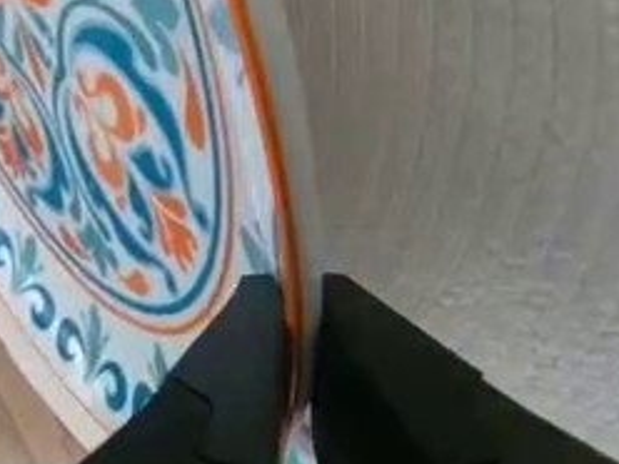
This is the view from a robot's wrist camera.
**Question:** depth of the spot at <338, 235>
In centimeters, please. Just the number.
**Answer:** 13.9

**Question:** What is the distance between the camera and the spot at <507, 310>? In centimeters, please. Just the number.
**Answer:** 12.4

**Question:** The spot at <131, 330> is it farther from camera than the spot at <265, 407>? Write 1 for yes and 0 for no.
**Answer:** 1

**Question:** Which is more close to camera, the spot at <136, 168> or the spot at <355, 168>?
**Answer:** spot at <355, 168>

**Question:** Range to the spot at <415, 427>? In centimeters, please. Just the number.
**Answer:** 6.7

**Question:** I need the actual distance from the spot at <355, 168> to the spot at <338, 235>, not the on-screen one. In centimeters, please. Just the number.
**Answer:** 1.5

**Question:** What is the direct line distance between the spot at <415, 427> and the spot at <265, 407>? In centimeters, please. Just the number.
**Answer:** 1.2

